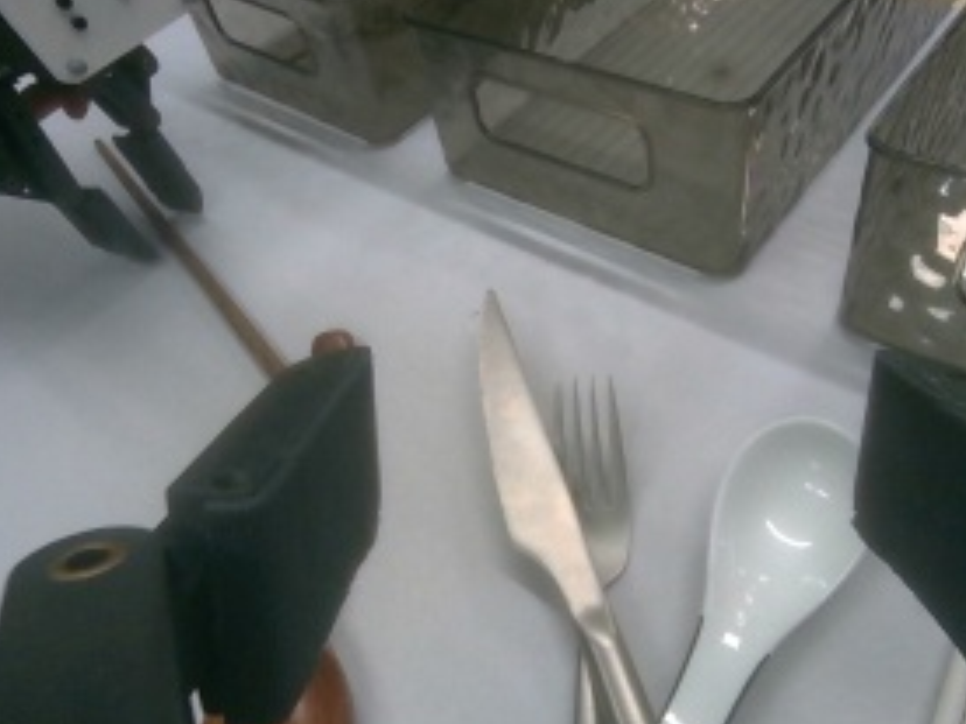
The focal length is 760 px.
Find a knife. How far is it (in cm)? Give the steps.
Pixel: (540, 515)
Opposite edges: (516, 542), (575, 520)
Size in pixels = sqrt((575 - 516)^2 + (542 - 520)^2) = 63 px
Real size ≈ 1.8 cm
Distance from the camera = focal length * real size / size in pixels = 760 * 1.8 / 63 = 21.7 cm
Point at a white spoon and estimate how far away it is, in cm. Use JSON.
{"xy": [782, 540], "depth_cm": 20.7}
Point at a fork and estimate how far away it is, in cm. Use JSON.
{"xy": [589, 421], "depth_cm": 25.6}
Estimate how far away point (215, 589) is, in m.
0.07
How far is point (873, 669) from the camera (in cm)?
19.4
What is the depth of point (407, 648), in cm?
21.3
